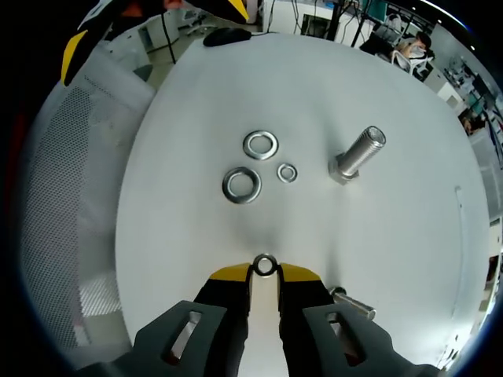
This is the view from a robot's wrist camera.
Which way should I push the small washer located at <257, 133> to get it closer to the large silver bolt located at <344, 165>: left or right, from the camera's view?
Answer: right
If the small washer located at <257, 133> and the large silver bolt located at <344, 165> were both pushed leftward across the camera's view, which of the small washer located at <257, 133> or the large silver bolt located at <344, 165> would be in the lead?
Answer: the small washer
